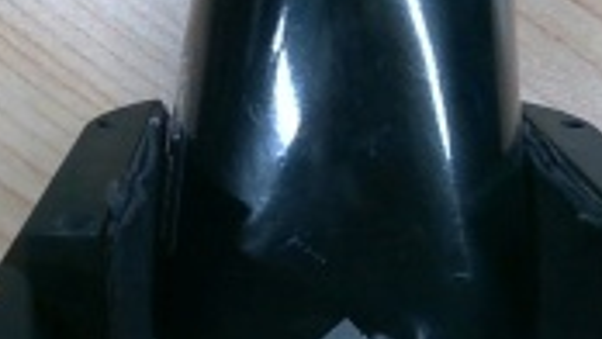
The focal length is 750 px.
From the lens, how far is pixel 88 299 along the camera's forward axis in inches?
2.68

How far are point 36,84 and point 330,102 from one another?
0.060 meters

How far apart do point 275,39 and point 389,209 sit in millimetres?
21

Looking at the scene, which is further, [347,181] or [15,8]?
[15,8]

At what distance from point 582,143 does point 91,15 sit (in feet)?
0.252

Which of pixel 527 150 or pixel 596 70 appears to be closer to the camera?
pixel 527 150

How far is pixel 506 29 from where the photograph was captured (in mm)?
85

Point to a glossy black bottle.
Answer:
(351, 50)

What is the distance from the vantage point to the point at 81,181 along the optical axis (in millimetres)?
75

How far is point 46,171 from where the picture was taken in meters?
0.114

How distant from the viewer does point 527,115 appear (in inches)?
3.63

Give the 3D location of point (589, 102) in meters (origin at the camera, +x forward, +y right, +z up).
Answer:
(0.117, 0.044, 0.011)

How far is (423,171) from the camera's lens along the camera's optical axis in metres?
0.077

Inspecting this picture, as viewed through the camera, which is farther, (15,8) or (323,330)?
(15,8)

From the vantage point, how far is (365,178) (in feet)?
0.250

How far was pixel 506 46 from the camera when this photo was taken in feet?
0.277

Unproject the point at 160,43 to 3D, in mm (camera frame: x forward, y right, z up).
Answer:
(118, -22, 20)
